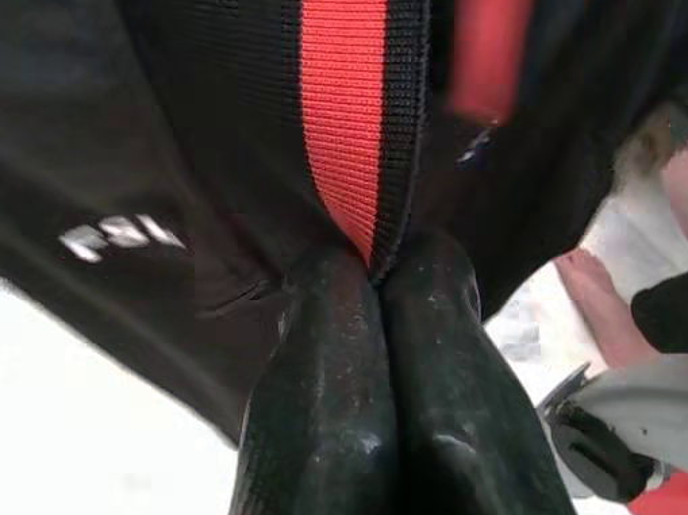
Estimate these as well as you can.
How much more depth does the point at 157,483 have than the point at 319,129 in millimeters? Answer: 613
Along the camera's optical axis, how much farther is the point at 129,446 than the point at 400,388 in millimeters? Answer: 638
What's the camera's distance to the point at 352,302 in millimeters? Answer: 70
